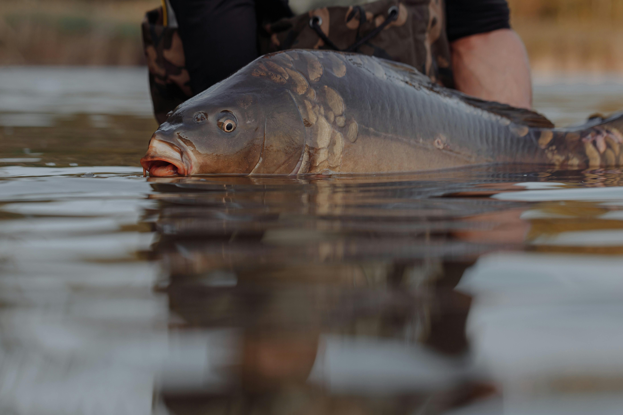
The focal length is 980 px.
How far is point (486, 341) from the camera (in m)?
0.628
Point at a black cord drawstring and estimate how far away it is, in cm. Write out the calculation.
Location: (360, 42)
Edges: (319, 36), (397, 17)
Apparent size = √((397 - 319)² + (36 - 17)²) = 80 px
True size ≈ 10.5 cm
Depth = focal length × true size / apparent size = 980 × 10.5 / 80 = 128.6 cm
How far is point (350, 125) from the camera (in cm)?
103.4
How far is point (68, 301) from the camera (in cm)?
65.9
